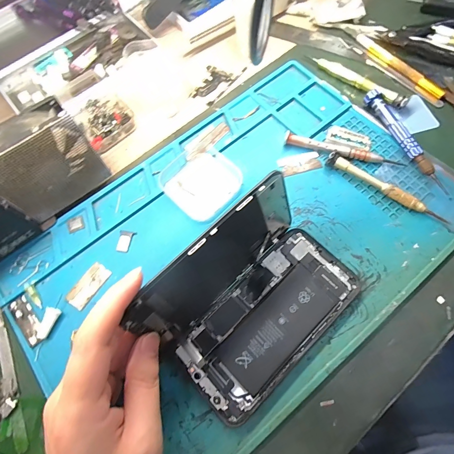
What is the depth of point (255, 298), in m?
0.170
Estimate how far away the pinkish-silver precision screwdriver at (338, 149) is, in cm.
27.8
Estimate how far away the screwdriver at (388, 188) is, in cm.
26.2
